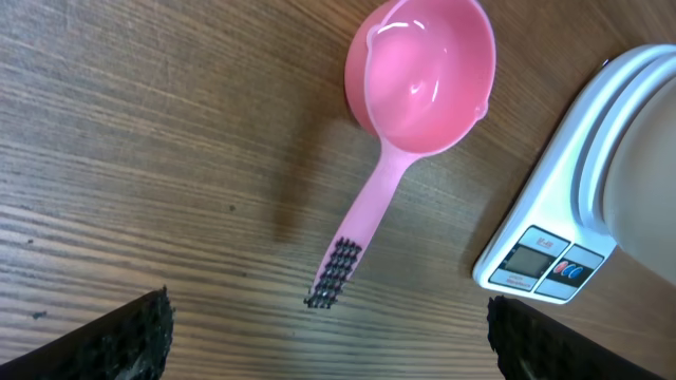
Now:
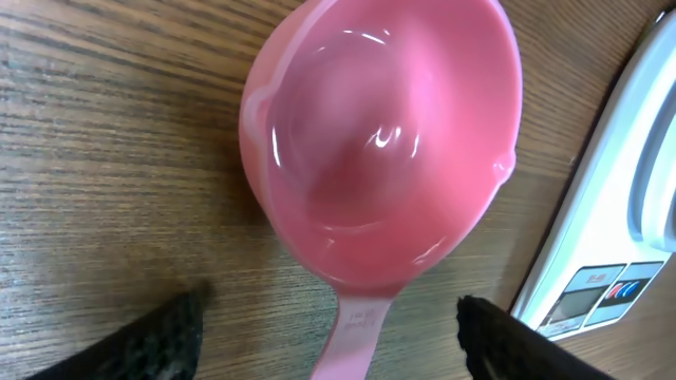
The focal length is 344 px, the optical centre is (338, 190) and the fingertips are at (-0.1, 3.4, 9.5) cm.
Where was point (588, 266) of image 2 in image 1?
[537, 227]
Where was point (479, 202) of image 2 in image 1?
[465, 128]
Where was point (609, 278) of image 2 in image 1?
[556, 249]
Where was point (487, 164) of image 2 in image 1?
[472, 108]
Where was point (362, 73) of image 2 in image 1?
[410, 46]
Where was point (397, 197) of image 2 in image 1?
[418, 124]
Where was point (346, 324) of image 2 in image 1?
[381, 170]
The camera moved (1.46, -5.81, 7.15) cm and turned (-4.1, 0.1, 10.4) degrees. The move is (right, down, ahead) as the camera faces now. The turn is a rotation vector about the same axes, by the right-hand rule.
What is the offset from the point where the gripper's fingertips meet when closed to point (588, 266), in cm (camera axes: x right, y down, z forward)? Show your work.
In image 1: (537, 227)
Lens distortion: small
With the camera's turn undone = (537, 227) rotated by (4.1, -0.1, -10.4) degrees = (537, 166)
Shift in y = 166 - 266 = -100 px
Pixels from centre = 166 - 190 = -24 px
Depth = (focal length × move down - pixels from centre × move ahead) / shift = (344 × (-5.81) - (-24) × 7.15) / (-100) = (-1998.64 - (-171.6)) / (-100) = -1827.04 / (-100) = 18.3 cm
Right of the camera ≈ 13.5 cm
Down from the camera ≈ 4.1 cm
Offset = (right, down, depth) - fingertips = (13.5, 4.1, 18.3) - (-0.1, 3.4, 9.5) = (13.6, 0.7, 8.8) cm
Between the fingers? no
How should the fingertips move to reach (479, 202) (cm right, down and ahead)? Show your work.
In image 1: (465, 128)
Lens distortion: small
With the camera's turn undone = (465, 128) rotated by (4.1, -0.1, -10.4) degrees = (451, 80)
Shift in y = 80 - 202 = -122 px
Pixels from centre = 80 - 190 = -110 px
Depth = (focal length × move down - pixels from centre × move ahead) / shift = (344 × (-5.81) - (-110) × 7.15) / (-122) = (-1998.64 - (-786.5)) / (-122) = -1212.14 / (-122) = 9.9 cm
Right of the camera = (x - centre x) × depth / focal length = (479 - 338) × 9.9 / 344 = 4.1 cm
Down from the camera = (y - centre y) × depth / focal length = (202 - 190) × 9.9 / 344 = 0.3 cm
Offset = (right, down, depth) - fingertips = (4.1, 0.3, 9.9) - (-0.1, 3.4, 9.5) = (4.2, -3.1, 0.4) cm
Between the fingers? no
